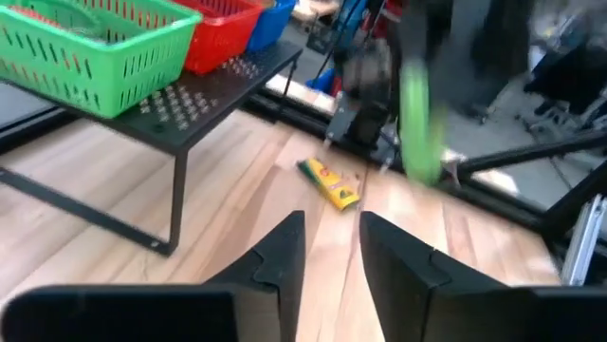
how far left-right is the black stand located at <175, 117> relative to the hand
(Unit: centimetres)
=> Should be 11.1cm left.
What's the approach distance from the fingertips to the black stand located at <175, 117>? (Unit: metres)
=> Close to 0.139m.
